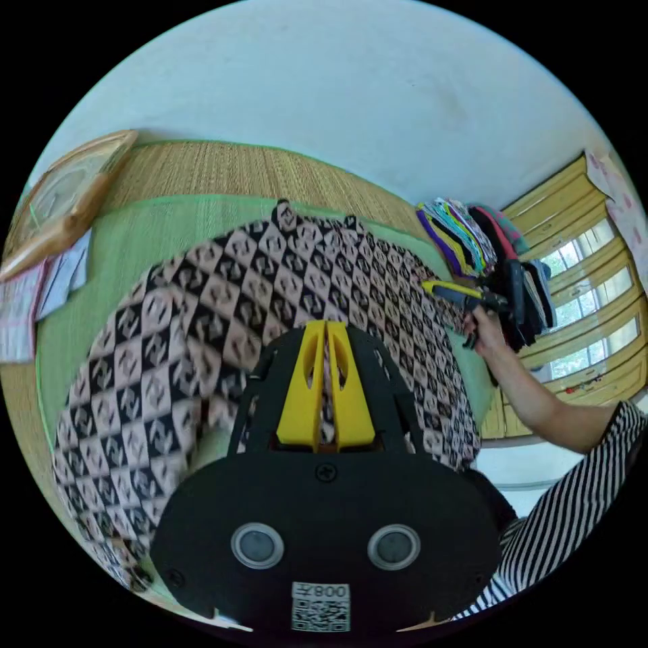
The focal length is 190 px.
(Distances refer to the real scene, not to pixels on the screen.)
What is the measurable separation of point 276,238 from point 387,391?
0.935 feet

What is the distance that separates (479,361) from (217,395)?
882 millimetres

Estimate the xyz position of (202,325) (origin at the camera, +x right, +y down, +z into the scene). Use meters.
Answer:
(-0.139, -0.006, 0.182)

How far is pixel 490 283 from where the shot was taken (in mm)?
990

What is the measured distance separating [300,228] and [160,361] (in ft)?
0.967

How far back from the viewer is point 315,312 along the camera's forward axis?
29.2 cm

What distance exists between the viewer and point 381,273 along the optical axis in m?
0.425

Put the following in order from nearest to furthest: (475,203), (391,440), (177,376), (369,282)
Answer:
1. (391,440)
2. (177,376)
3. (369,282)
4. (475,203)

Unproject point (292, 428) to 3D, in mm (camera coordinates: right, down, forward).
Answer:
(-14, 37, 65)

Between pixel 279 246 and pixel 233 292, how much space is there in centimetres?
11.0

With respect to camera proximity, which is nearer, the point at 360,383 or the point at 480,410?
the point at 360,383

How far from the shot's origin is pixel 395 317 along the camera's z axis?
1.322 feet

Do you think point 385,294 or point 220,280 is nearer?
point 220,280

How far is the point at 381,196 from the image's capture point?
2.152 ft

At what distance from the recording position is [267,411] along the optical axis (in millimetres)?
70

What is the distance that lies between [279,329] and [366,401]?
0.194 meters

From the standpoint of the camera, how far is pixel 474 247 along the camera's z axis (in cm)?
66.0

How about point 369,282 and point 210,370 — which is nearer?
point 210,370

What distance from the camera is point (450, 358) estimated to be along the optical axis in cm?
47.6

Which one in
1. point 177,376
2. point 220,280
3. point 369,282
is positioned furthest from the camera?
point 369,282

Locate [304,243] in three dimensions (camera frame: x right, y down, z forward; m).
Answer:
(-0.045, -0.154, 0.314)

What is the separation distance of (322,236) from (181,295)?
269mm

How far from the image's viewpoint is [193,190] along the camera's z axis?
25.0 centimetres
